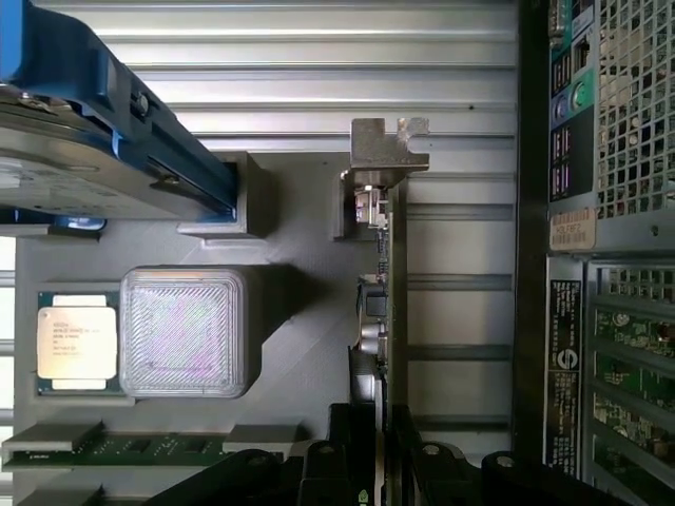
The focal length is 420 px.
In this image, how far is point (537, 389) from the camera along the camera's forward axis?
8.36 inches

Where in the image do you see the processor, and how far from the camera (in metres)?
[76, 335], 0.215 metres

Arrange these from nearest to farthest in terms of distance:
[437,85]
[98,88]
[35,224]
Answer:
[98,88] → [35,224] → [437,85]

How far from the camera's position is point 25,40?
68 mm

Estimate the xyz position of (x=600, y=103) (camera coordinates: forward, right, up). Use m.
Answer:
(0.172, 0.111, 0.065)

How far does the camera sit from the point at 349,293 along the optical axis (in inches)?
8.99

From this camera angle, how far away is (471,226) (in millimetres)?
233

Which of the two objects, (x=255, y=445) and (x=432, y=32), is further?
(x=432, y=32)

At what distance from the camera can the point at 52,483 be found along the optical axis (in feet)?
0.74

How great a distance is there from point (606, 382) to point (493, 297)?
0.07m

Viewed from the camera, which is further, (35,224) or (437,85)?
(437,85)

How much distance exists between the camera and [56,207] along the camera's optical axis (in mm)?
188

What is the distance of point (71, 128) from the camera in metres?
0.09

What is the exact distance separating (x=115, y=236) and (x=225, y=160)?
8.7 centimetres

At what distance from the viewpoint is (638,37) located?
0.15m

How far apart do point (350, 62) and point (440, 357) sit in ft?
0.57

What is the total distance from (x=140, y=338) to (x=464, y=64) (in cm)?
22.7

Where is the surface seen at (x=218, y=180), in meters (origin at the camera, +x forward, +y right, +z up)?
(0.170, -0.048, 0.032)
